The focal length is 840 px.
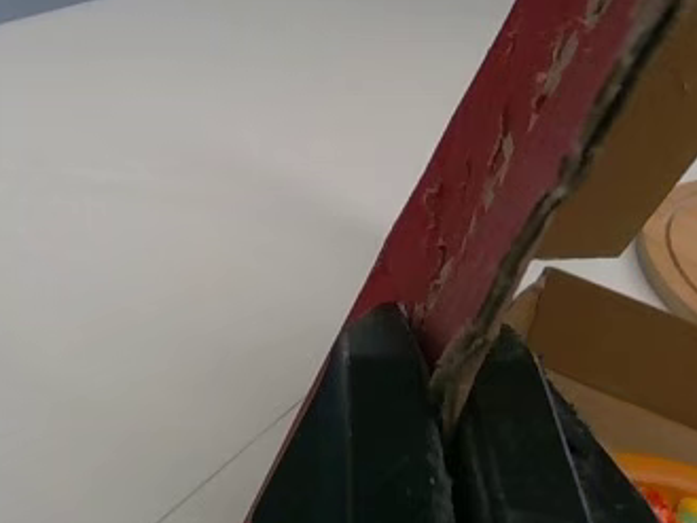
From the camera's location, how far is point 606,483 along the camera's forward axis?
6.7 centimetres

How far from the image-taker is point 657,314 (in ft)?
1.050

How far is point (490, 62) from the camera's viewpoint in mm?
101

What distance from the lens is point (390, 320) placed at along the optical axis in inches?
3.11

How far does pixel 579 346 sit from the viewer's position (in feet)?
1.111

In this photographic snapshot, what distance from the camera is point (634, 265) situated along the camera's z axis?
43.6cm

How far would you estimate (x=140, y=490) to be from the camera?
28.9cm

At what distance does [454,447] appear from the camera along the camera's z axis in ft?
0.228

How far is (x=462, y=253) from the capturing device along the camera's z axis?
0.078m
